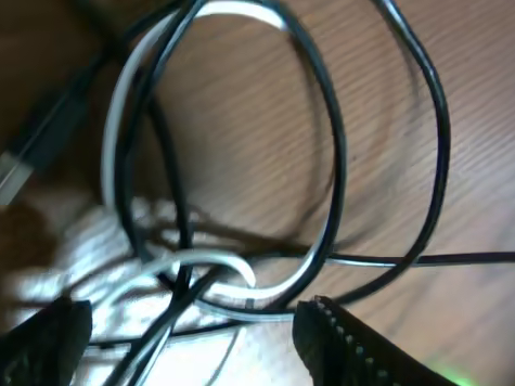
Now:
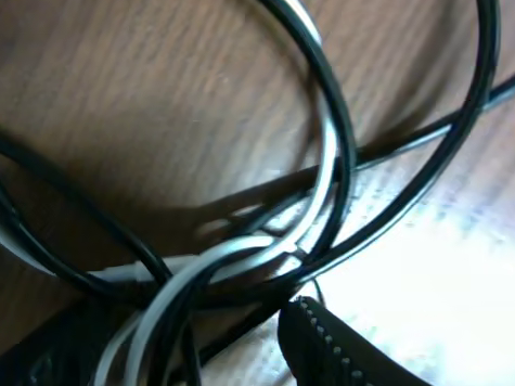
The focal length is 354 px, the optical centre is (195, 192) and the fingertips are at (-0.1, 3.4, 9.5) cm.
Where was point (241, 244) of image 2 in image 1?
[238, 265]
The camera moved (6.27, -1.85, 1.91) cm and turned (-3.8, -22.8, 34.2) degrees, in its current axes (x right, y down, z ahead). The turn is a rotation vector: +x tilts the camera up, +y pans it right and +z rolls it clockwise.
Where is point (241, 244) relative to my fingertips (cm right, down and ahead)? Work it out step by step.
Same point in image 1: (238, 265)
Lens distortion: small
Without the rotation = (238, 265) rotated by (3.8, 22.8, -34.2) degrees = (421, 164)
Disparity in x = 421 − 241 = 180 px
Pixels from centre = 421 − 195 = 226 px
Depth = (focal length × move right − pixels from centre × move ahead) ÷ disparity = (354 × 6.27 − 226 × 1.91) ÷ 180 = (2219.58 − 431.66) ÷ 180 = 1787.92 ÷ 180 = 9.9 cm
Right of the camera = (x − centre x) × depth ÷ focal length = (241 − 195) × 9.9 ÷ 354 = 1.3 cm
Down from the camera = (y − centre y) × depth ÷ focal length = (244 − 192) × 9.9 ÷ 354 = 1.5 cm
Offset = (right, down, depth) − fingertips = (1.3, 1.5, 9.9) − (-0.1, 3.4, 9.5) = (1.4, -1.9, 0.4) cm
Between the fingers? maybe
